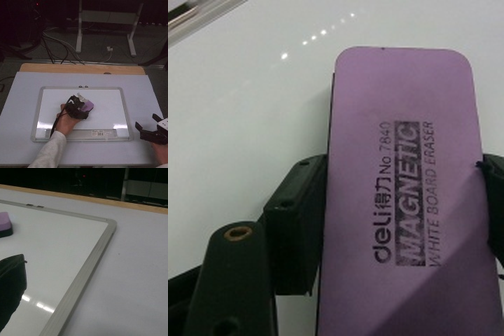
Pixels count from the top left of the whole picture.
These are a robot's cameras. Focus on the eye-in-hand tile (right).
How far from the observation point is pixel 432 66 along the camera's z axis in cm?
9.7

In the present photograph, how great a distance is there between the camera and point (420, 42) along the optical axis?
0.149 meters

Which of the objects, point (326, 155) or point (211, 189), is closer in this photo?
point (326, 155)

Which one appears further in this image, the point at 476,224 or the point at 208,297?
the point at 476,224

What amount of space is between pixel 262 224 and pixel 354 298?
2.9cm

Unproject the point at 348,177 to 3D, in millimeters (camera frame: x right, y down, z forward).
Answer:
(4, 3, 86)

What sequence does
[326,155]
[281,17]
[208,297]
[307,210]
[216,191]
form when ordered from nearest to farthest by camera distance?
[208,297], [307,210], [326,155], [216,191], [281,17]

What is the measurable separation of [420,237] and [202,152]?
105 millimetres

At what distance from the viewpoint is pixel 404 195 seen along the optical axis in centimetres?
8.3

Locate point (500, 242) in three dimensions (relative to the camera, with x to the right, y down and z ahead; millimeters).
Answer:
(42, 19, 73)

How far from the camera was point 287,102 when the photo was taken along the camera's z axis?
145 millimetres

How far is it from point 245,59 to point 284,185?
0.102 metres

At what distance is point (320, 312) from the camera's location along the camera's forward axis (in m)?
0.073

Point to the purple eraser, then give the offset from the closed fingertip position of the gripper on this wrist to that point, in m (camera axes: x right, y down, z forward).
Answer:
[404, 189], offset (-0.005, -0.002, -0.028)

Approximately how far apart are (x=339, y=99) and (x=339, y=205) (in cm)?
3.4

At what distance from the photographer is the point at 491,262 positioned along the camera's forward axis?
0.246 ft

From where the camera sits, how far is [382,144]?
0.089 metres

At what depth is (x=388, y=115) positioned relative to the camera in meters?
0.092
